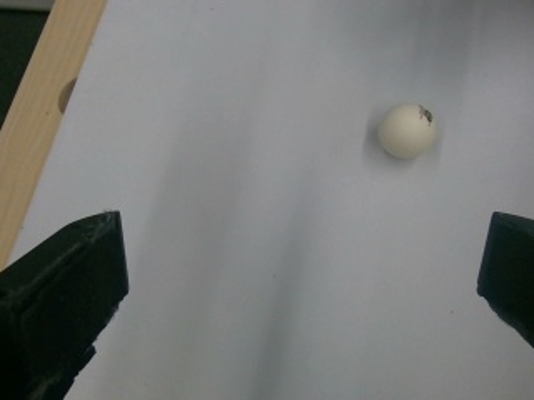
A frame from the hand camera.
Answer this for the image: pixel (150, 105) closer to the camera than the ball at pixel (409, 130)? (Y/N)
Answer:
N
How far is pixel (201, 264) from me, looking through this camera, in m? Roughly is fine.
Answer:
approximately 0.30 metres
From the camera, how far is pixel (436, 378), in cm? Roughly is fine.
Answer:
approximately 24 centimetres
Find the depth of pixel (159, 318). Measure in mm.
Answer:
approximately 295 millimetres
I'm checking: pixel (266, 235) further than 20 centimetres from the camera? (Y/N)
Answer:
Y
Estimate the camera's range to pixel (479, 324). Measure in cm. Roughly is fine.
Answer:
approximately 24 centimetres
